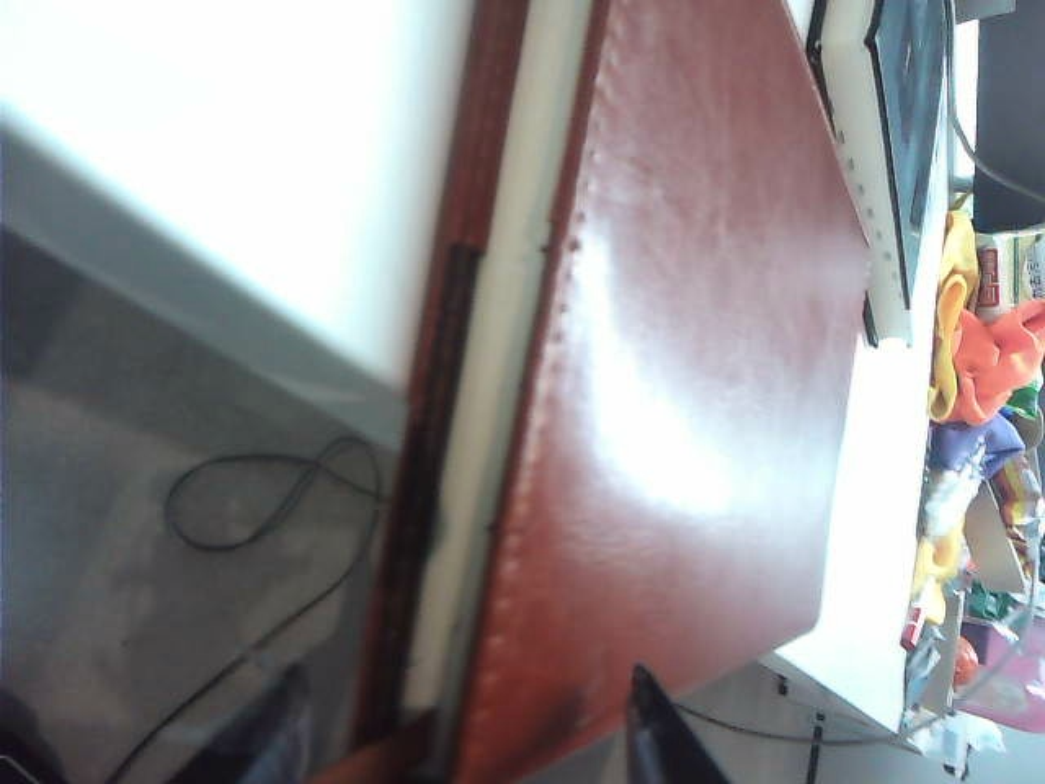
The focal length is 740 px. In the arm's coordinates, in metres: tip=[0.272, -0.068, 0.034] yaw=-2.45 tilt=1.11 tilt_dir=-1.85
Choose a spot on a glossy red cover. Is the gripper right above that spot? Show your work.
Glossy red cover: pixel (662, 526)
Spot straight below the gripper: (464, 691)
Gap right in the picture ≈ 0.042 m
Gap up in the picture ≈ 0.017 m
Picture right, in the arm's axes = (cos(yaw), sin(yaw)) = (cos(-2.45), sin(-2.45)) = (-0.770, -0.638)
Picture up, in the arm's axes = (-sin(yaw), cos(yaw)) = (0.638, -0.770)
Move = gap right * picture right + gap up * picture up = 0.042 * (-0.770, -0.638) + 0.017 * (0.638, -0.770) = (-0.021, -0.040) m
Goal = tip + move = (0.272, -0.068) + (-0.021, -0.040) = (0.251, -0.108) m
Distance to move = sqrt((-0.021)^2 + (-0.040)^2) = 0.045 m
Lined up (within 0.02 m)? 0.045 >= 0.02, so no
